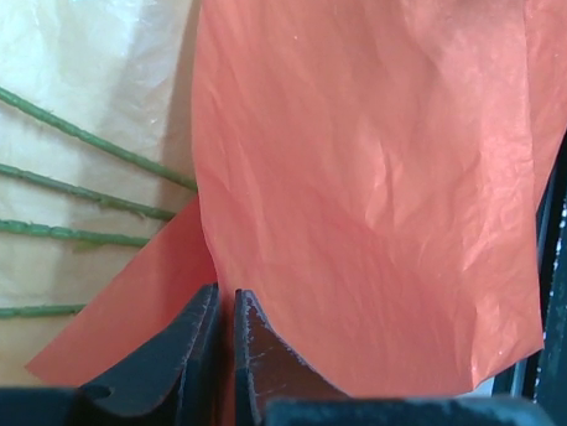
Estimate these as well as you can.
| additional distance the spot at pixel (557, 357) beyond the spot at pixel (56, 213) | 16.3 cm |
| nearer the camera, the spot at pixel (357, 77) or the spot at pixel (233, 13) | the spot at pixel (233, 13) |
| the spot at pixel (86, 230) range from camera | 21.6 cm |
